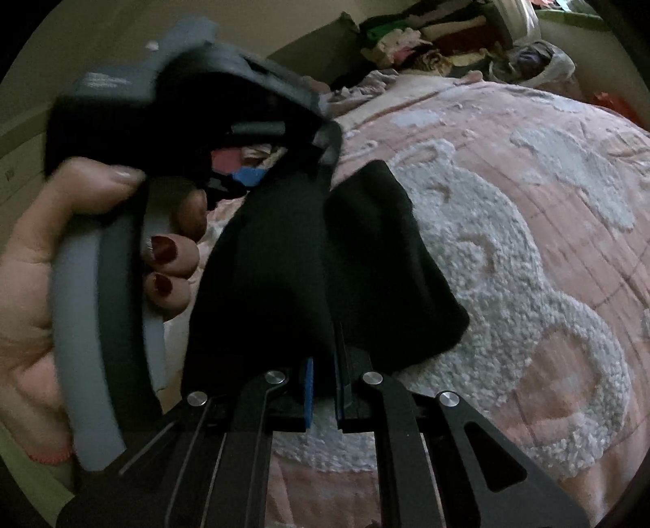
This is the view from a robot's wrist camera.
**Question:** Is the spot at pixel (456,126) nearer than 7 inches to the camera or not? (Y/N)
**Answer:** N

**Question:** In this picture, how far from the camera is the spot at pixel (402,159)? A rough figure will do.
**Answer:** Somewhere near 11 inches.

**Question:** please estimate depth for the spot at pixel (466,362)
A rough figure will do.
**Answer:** Roughly 4 inches.

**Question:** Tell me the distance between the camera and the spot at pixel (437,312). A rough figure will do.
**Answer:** Its depth is about 5 inches.

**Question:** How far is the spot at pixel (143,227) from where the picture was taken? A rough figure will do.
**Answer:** Looks like 3 inches.

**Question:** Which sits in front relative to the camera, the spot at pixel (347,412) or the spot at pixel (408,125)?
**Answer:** Looks like the spot at pixel (347,412).

